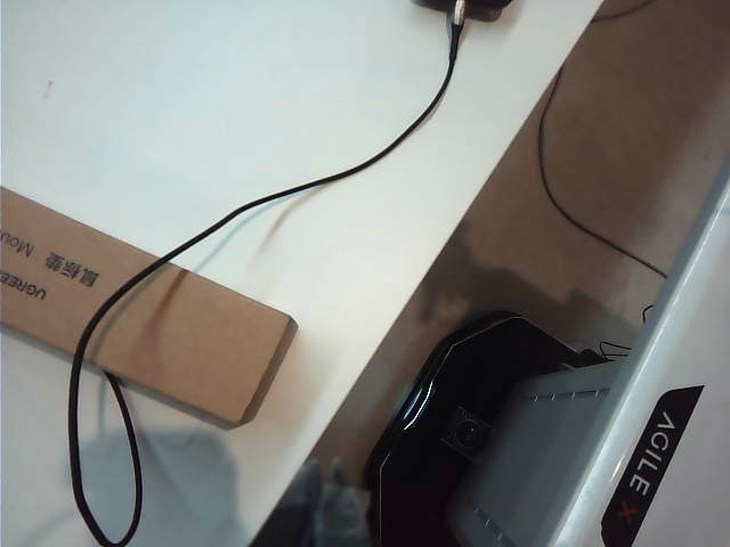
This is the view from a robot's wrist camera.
**Range to the spot at (256, 372)? (Unit: millimeters) A rough figure will do. Say it as you would aloud.**
Two hundred eighty-eight millimetres

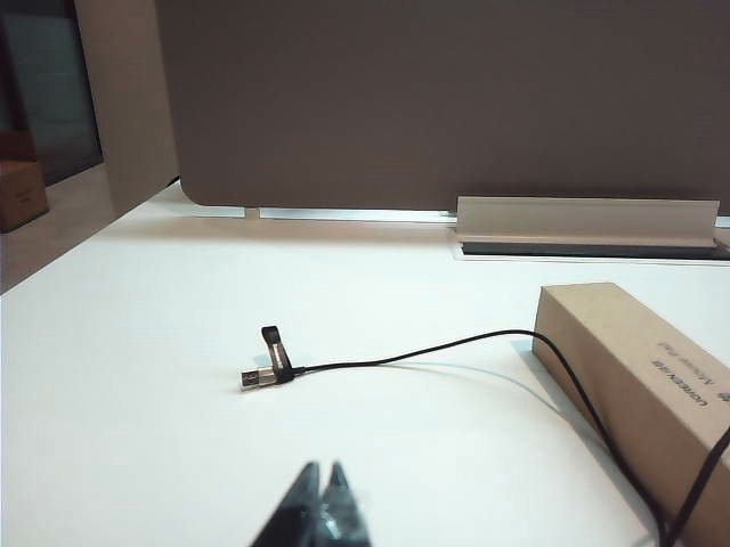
**Range to the cardboard box at (640, 376)? (Unit: millimeters) A rough figure will do. Say it as you would aloud.**
Three hundred twenty-three millimetres

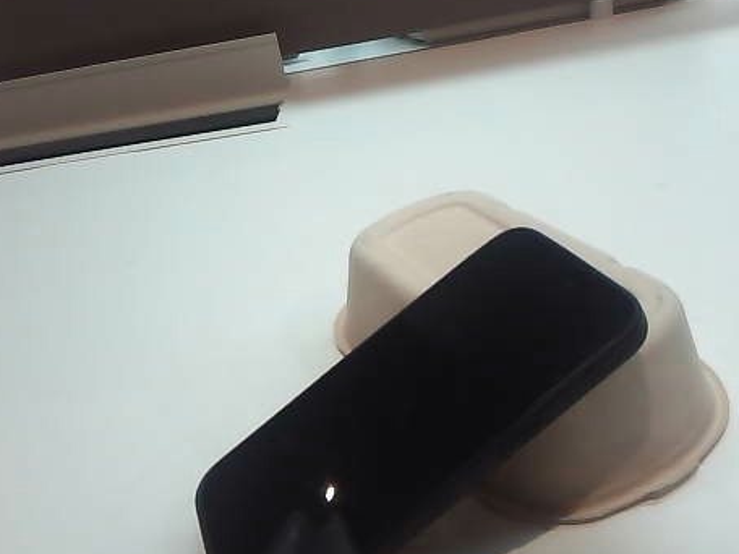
**Range to the spot at (461, 55)? (Unit: millimeters) A rough figure will do. Say it as you would aloud.**
Seven hundred twenty-five millimetres

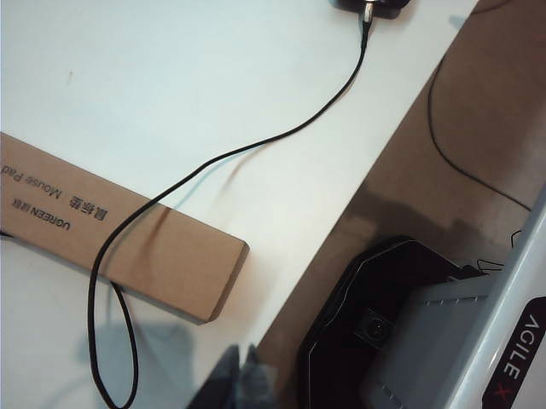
**Range to the spot at (312, 245)? (Unit: millimeters) A rough figure will do. Say it as you would aloud.**
Three hundred sixty-six millimetres

